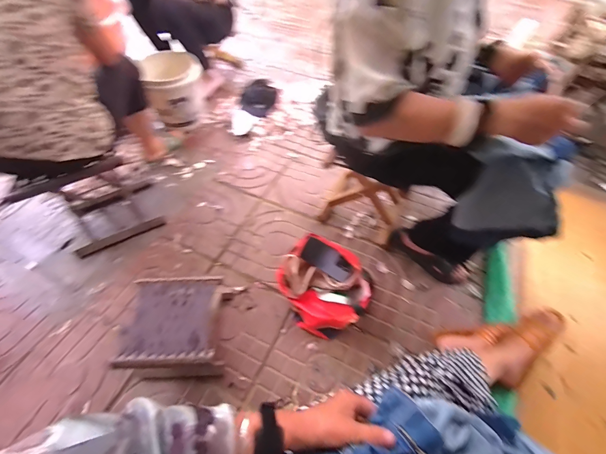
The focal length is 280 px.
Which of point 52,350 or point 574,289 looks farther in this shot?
point 574,289

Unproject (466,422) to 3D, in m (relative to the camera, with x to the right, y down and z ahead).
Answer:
(0.264, 0.316, 0.449)

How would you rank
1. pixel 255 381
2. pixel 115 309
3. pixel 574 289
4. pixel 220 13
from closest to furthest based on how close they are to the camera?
pixel 255 381, pixel 115 309, pixel 574 289, pixel 220 13

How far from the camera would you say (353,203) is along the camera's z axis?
1.116 m

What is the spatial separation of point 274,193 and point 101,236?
0.685m

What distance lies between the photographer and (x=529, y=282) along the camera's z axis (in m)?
1.123

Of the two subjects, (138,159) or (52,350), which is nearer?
(52,350)

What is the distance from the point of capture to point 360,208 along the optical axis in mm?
1106

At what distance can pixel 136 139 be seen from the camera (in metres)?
1.348

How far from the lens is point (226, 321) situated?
0.875 metres

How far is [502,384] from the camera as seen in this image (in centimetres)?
72.8

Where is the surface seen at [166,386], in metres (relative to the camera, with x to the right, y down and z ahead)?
(-0.375, 0.438, 0.766)

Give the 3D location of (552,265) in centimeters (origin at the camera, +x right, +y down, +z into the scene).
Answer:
(96.8, 14.9, 108.0)

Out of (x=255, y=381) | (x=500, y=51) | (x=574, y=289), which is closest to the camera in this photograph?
(x=500, y=51)

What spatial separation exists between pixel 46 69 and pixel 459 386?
114.8 centimetres

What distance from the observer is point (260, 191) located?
117.9 centimetres

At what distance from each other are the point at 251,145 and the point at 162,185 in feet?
1.447

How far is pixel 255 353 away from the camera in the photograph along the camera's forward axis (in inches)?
32.68

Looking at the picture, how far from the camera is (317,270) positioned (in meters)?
0.874

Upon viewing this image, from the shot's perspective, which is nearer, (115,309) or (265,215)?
(115,309)

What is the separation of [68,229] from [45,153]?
48.1cm

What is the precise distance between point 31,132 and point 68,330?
0.578m

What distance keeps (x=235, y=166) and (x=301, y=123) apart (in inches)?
17.39
